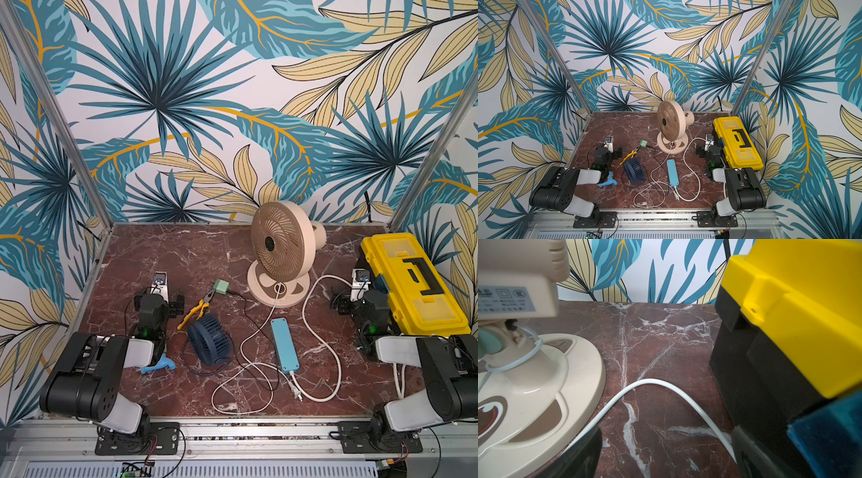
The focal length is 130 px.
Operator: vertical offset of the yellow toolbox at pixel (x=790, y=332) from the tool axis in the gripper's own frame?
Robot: up 64mm
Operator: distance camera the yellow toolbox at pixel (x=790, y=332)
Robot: approximately 81mm
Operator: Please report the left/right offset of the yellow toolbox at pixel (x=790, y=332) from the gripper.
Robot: right 73mm
